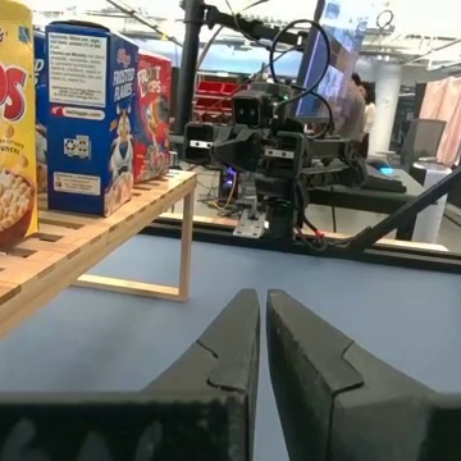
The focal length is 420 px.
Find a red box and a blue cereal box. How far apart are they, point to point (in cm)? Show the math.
Red box: pixel (151, 142), depth: about 38.7 cm
Blue cereal box: pixel (91, 55), depth: about 25.3 cm
Offset in the image plane: about 2.8 cm
Depth offset = 38.7 - 25.3 = 13.4 cm
Distance = sqrt(offset in the image plane^2 + depth offset^2) = sqrt(2.8^2 + 13.4^2) = 13.7 cm
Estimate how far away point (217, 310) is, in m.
0.523
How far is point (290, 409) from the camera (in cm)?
8.0
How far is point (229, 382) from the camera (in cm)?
6.0
